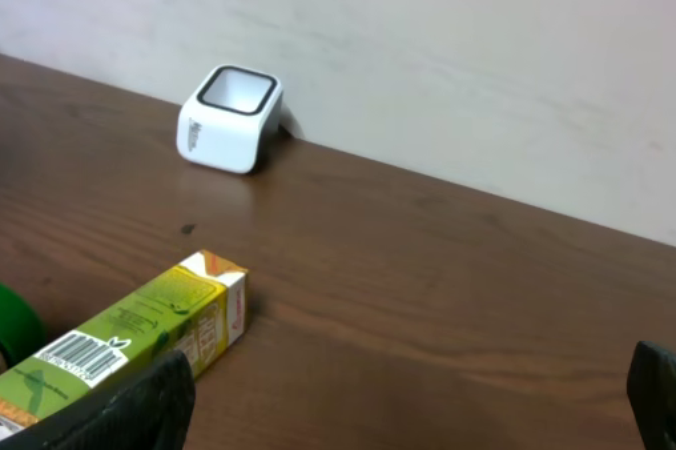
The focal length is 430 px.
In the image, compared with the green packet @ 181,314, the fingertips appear lower.
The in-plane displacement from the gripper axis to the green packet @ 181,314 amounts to 0.119 meters left and 0.066 meters down.
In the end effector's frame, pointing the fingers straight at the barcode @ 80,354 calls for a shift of 0.146 meters left and 0.062 meters down.
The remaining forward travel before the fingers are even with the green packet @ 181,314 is 0.116 meters.
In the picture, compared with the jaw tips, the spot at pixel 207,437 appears lower.
